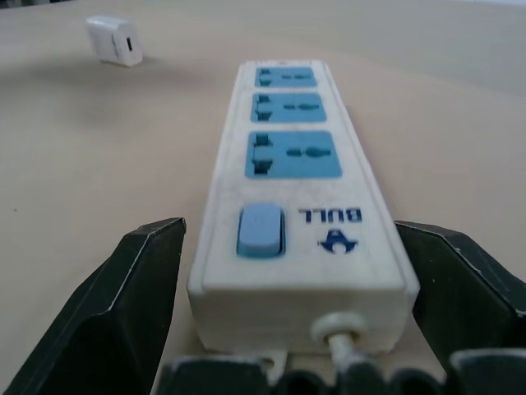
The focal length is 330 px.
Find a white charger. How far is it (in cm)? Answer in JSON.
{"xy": [115, 40], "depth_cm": 28.1}
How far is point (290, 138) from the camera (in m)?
0.131
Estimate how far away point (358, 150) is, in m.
0.124
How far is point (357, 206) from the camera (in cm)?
9.5
